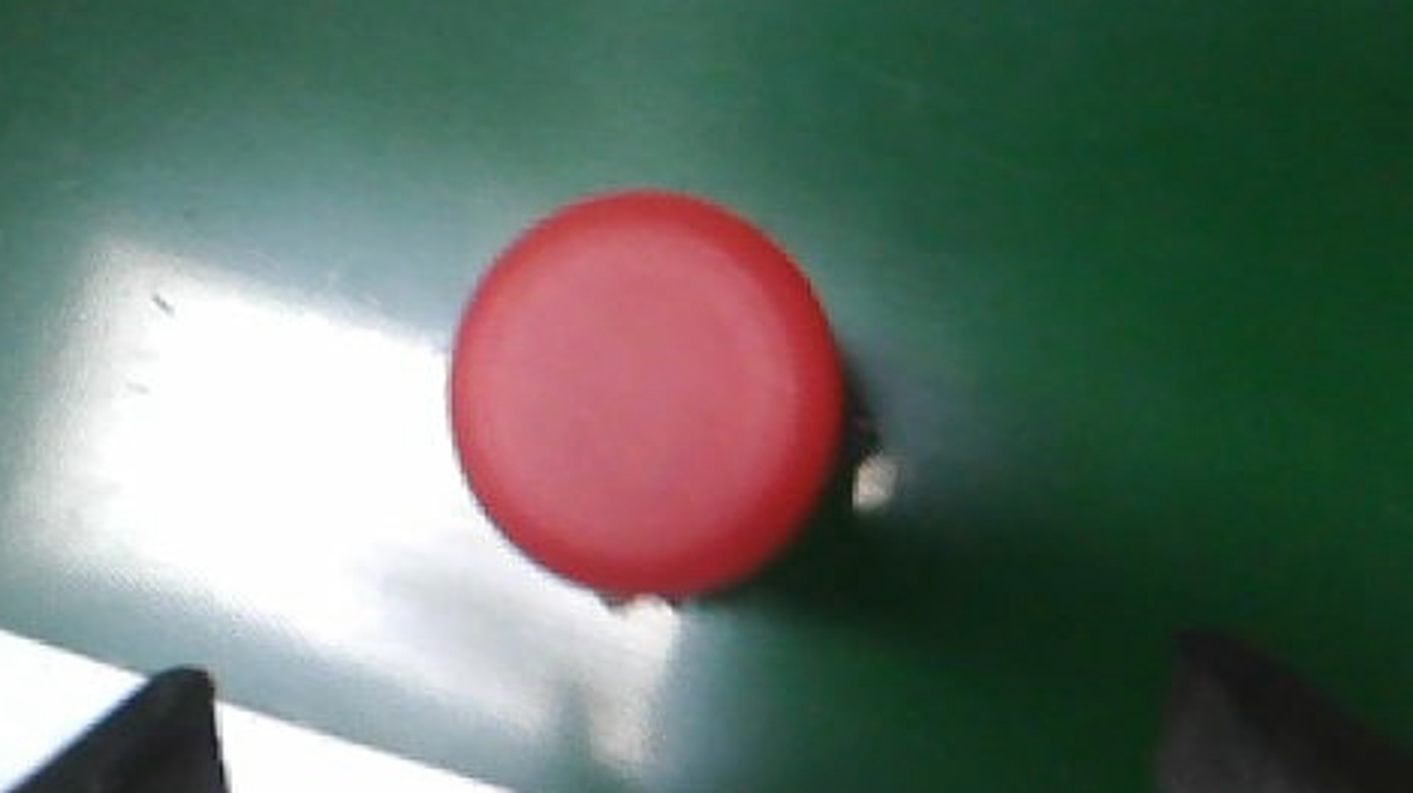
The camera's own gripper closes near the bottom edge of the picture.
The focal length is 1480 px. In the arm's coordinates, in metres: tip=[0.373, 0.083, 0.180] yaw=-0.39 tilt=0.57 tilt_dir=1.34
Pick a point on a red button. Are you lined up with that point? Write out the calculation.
Red button: at (646, 381)
Going straight down, the gripper lands at: (782, 723)
Gap right in the picture: about -0.007 m
Gap up in the picture: about 0.032 m
Picture right, in the arm's axes = (cos(yaw), sin(yaw)) = (cos(-0.39), sin(-0.39)) = (0.925, -0.380)
Picture up, in the arm's axes = (-sin(yaw), cos(yaw)) = (0.380, 0.925)
Move = gap right * picture right + gap up * picture up = -0.007 * (0.925, -0.380) + 0.032 * (0.380, 0.925) = (0.006, 0.032) m
Goal = tip + move = (0.373, 0.083) + (0.006, 0.032) = (0.379, 0.115) m
Length of the move = sqrt(0.006^2 + 0.032^2) = 0.033 m
Lined up (within 0.02 m)? 0.033 >= 0.02, so no
